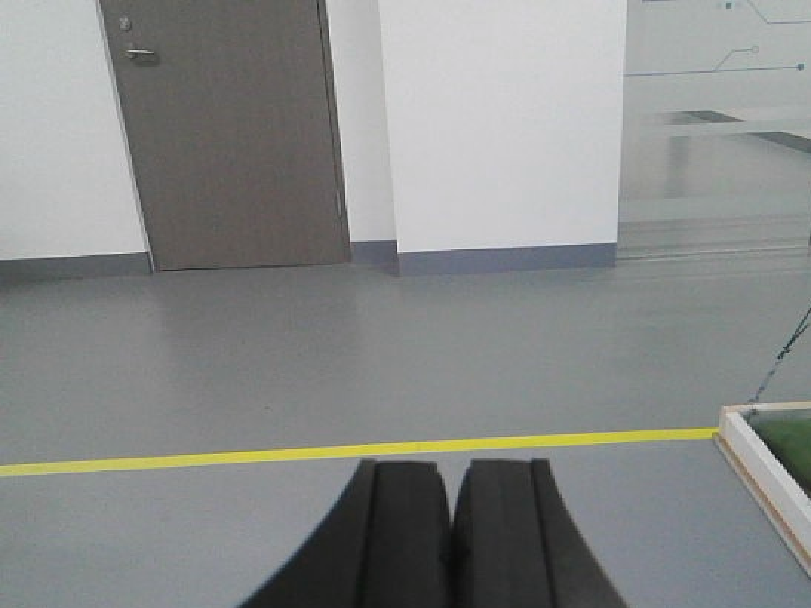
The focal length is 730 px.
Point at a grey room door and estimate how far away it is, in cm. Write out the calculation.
Position in the image: (230, 134)
Edges: (127, 141), (335, 119)
Size in the image = sqrt((335 - 127)**2 + (141 - 119)**2) = 209 px
Actual size ~ 89.5 cm
Distance = focal length * actual size / size in the image = 730 * 89.5 / 209 = 312.6 cm
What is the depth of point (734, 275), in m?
2.985
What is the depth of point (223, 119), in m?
3.153
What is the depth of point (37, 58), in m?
3.042
